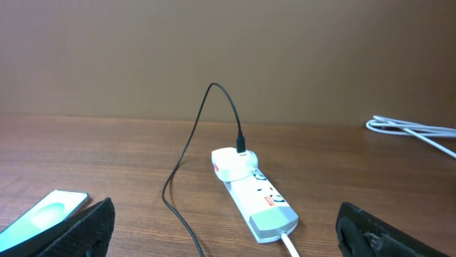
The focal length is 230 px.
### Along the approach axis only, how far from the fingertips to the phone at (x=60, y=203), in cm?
19.5 cm

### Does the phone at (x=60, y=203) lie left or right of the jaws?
left

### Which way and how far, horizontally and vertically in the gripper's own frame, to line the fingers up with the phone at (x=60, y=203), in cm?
left by 25.2 cm, down by 17.9 cm

